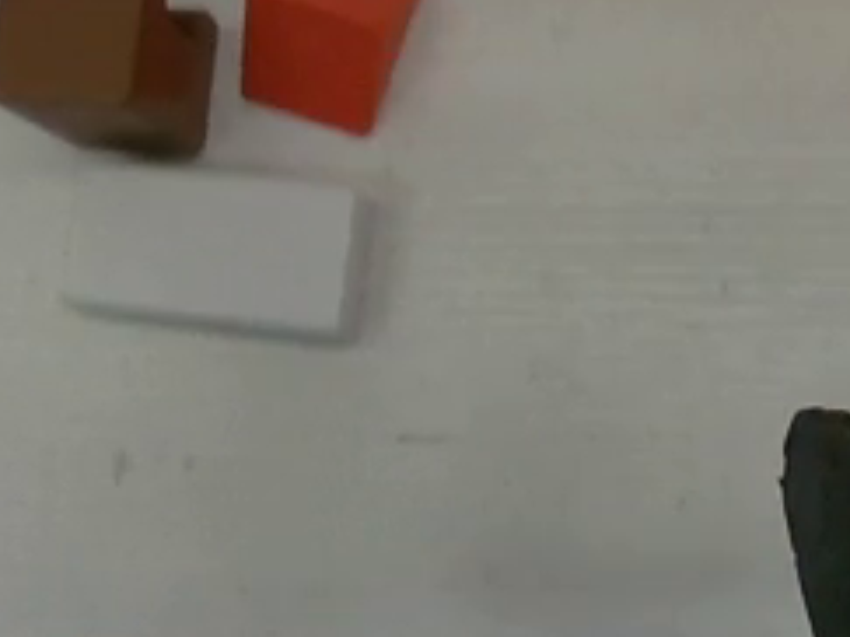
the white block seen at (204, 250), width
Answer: About 1.2 inches.
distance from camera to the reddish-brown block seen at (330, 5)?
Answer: About 10.7 inches.
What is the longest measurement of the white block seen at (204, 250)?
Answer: About 2.4 inches.
